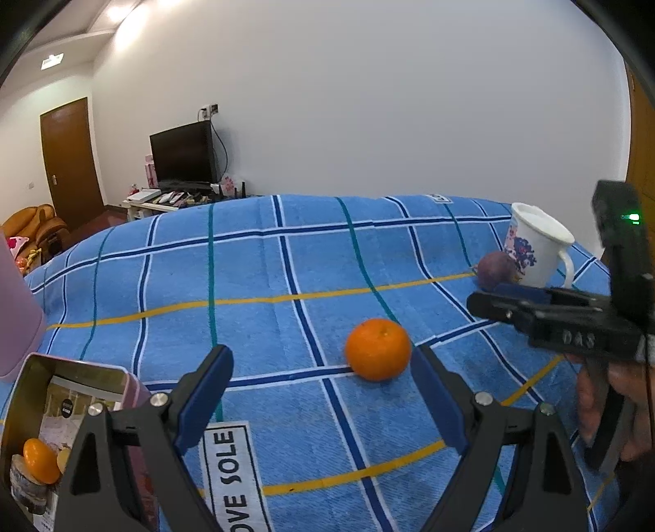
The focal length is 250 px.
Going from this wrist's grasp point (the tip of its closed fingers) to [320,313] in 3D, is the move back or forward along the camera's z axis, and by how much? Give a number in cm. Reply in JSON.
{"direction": "forward", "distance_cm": 8.4}

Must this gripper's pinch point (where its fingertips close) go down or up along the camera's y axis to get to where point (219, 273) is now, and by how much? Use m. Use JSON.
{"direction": "up", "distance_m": 0.041}

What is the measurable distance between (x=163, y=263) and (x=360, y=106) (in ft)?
3.762

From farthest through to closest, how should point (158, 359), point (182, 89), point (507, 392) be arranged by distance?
point (182, 89), point (158, 359), point (507, 392)

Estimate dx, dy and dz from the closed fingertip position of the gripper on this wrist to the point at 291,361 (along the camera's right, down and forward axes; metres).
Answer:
(-0.021, 0.025, 0.046)

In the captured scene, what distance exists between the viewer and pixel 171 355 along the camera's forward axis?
0.564 ft

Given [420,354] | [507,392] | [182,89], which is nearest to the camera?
[420,354]

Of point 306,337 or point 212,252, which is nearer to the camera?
point 306,337

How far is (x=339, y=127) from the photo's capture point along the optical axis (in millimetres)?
1072

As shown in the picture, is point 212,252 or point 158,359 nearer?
point 158,359

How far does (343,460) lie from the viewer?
4.65 inches

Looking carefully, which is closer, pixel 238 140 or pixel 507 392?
pixel 507 392

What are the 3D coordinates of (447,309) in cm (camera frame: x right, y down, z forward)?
(12.3, 2.8, 22.1)

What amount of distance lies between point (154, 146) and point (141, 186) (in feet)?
2.809

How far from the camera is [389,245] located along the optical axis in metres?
0.273

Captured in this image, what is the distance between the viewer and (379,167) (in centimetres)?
110.5

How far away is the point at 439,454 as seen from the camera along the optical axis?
11.6cm

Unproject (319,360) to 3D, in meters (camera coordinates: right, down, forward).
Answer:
(-0.001, 0.059, 0.179)

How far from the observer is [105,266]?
20.9 centimetres

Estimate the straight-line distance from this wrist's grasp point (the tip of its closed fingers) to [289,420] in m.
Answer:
0.058

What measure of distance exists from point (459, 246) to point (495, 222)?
0.104 m

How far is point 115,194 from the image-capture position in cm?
248.9

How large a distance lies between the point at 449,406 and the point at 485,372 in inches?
5.03

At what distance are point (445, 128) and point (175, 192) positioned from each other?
1801 millimetres

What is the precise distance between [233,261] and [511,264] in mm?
298

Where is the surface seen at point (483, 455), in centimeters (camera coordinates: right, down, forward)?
(4.5, 4.8, 4.5)

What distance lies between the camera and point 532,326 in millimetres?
107
